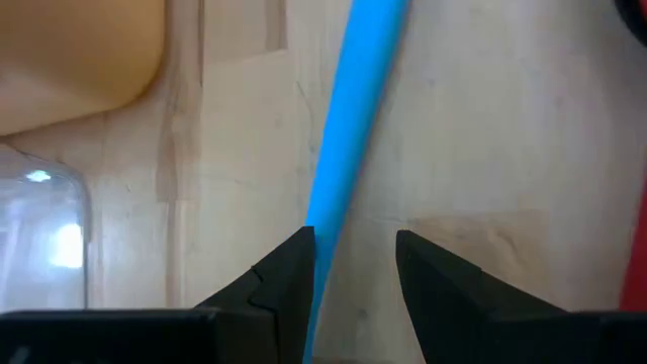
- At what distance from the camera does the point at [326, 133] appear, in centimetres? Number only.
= 13.0
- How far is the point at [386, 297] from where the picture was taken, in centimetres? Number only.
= 12.1
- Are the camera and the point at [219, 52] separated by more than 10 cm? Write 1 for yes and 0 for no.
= 1
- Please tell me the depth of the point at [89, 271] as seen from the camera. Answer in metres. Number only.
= 0.154
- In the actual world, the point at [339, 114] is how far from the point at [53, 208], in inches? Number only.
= 6.1
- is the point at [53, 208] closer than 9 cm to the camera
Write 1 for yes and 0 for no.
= 0
